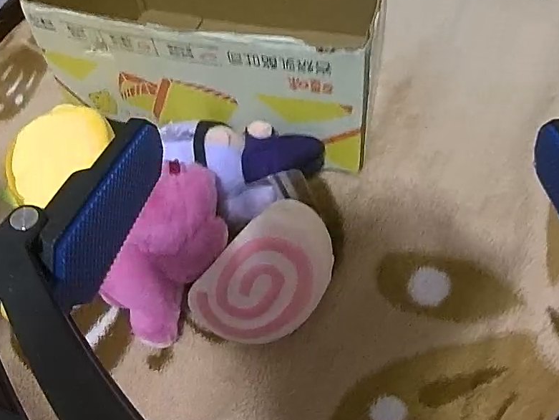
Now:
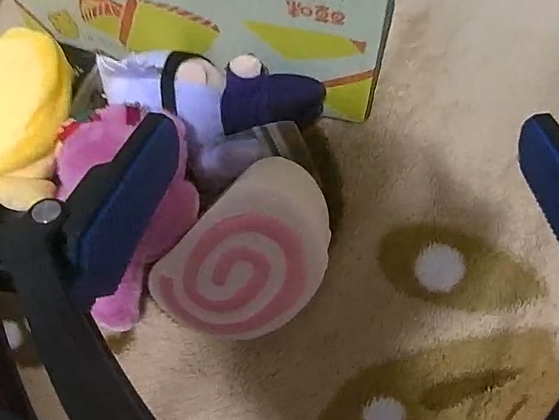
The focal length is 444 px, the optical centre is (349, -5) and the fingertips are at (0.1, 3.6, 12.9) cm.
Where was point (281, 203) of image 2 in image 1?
[293, 231]
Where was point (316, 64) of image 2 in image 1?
[315, 126]
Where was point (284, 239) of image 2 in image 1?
[296, 258]
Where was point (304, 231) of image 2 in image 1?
[312, 253]
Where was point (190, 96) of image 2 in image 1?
[216, 154]
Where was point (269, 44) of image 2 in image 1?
[277, 112]
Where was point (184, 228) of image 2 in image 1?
[216, 253]
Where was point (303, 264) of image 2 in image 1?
[311, 278]
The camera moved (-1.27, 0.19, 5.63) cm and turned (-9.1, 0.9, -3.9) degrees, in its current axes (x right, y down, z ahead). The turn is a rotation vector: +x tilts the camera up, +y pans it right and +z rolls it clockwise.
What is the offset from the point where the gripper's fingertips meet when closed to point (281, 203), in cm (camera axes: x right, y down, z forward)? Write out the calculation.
Same point in image 1: (293, 231)
Lens distortion: too large to triangulate
Estimated depth ≈ 14.5 cm
Right of the camera ≈ -2.4 cm
Down from the camera ≈ 7.5 cm
From the fingertips = (right, down, depth) − fingertips = (-2.4, 7.5, 14.5) − (0.1, 3.6, 12.9) = (-2.5, 3.9, 1.6) cm
Between the fingers? no
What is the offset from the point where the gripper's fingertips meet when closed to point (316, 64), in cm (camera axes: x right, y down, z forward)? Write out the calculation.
Same point in image 1: (315, 126)
Lens distortion: too large to triangulate
Estimated depth ≈ 20.8 cm
Right of the camera = (x − centre x) × depth ÷ focal length = (316 − 349) × 20.8 ÷ 444 = -1.5 cm
Down from the camera = (y − centre y) × depth ÷ focal length = (64 − (-5)) × 20.8 ÷ 444 = 3.2 cm
From the fingertips = (right, down, depth) − fingertips = (-1.5, 3.2, 20.8) − (0.1, 3.6, 12.9) = (-1.6, -0.4, 7.9) cm
Between the fingers? no
